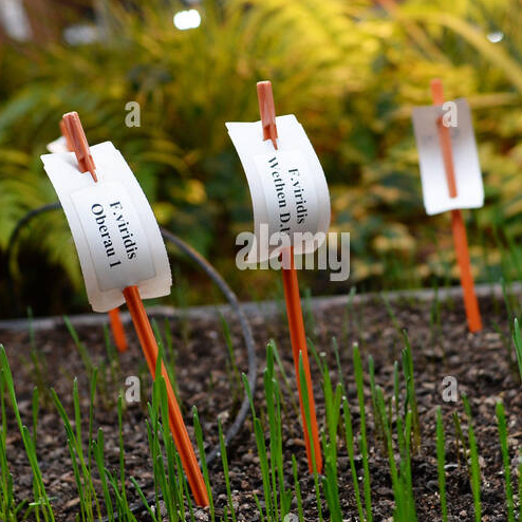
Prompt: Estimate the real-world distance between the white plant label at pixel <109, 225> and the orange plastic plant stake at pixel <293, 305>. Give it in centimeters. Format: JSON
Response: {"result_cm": 10.8}

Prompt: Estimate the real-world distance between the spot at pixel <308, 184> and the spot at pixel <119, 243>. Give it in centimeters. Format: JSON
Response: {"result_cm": 9.3}

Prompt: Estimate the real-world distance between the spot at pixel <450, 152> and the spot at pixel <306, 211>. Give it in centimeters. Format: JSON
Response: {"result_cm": 23.1}

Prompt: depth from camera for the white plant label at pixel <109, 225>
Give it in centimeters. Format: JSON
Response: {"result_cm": 50.0}

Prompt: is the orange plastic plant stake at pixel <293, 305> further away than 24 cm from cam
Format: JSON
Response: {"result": true}

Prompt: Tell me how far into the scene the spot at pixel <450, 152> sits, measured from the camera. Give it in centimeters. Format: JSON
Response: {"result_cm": 72.9}

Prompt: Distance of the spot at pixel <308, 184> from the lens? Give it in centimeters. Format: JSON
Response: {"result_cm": 52.5}

